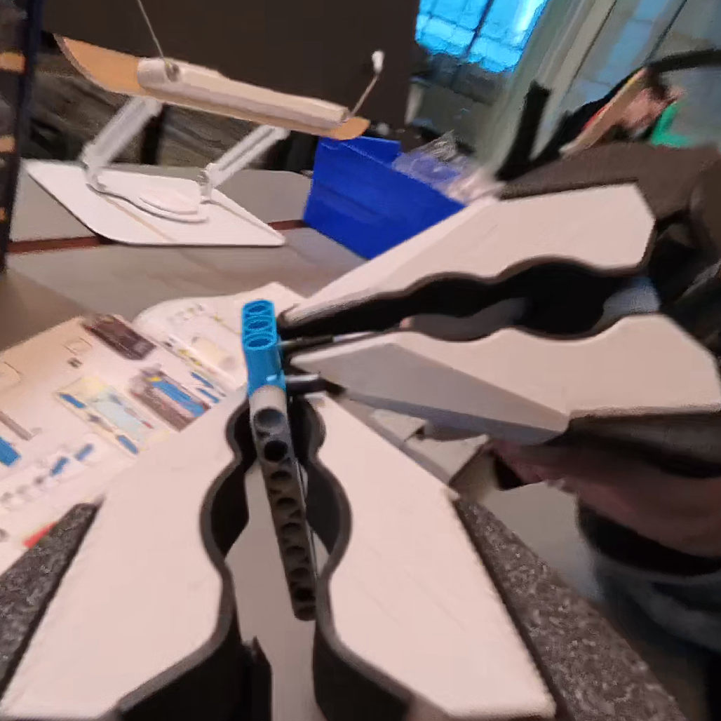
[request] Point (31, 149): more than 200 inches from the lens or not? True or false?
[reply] false
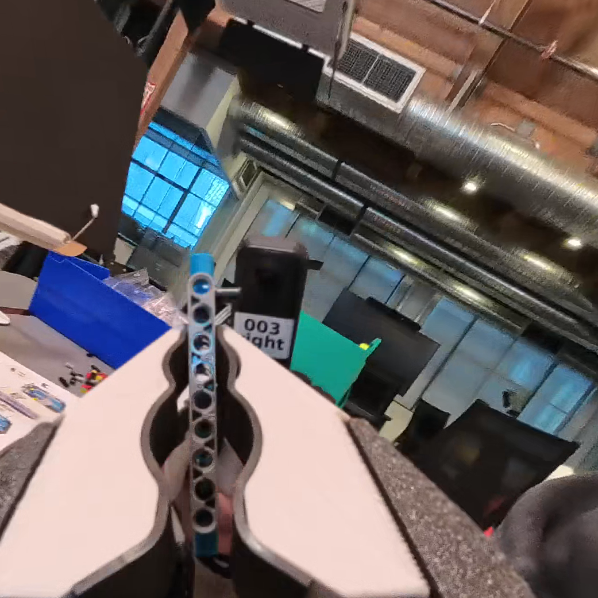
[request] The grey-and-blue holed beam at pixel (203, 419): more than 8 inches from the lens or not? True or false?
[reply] false
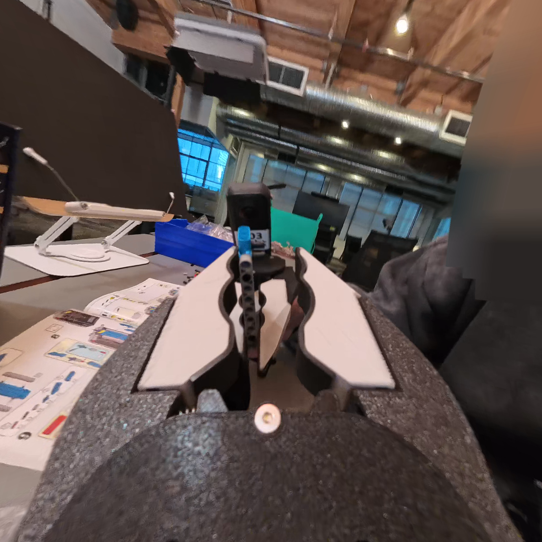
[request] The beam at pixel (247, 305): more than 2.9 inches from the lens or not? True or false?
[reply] true
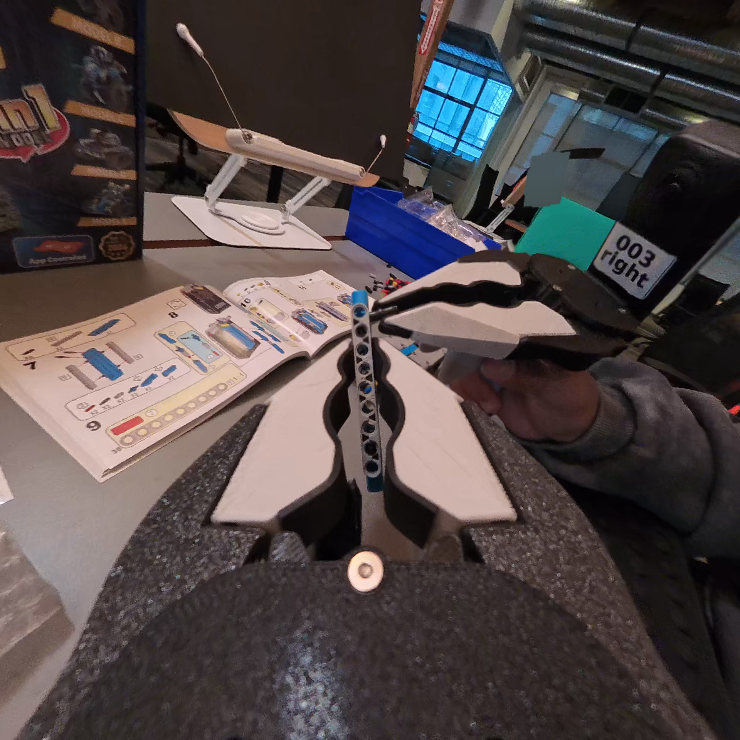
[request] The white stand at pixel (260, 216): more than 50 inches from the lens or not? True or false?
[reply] false
